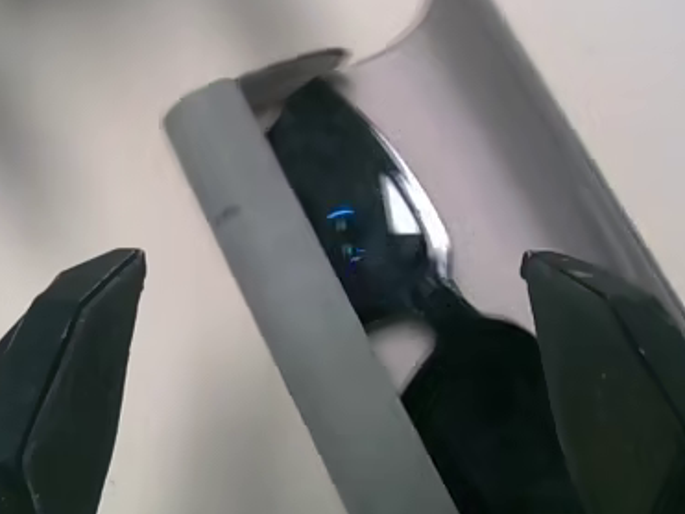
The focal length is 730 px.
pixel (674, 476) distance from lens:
85 mm
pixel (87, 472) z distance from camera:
96 mm
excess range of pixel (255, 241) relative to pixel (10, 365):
98 mm
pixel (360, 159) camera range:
207 mm
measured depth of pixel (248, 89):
195 mm
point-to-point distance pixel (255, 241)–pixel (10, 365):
102 mm
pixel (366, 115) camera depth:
218 mm
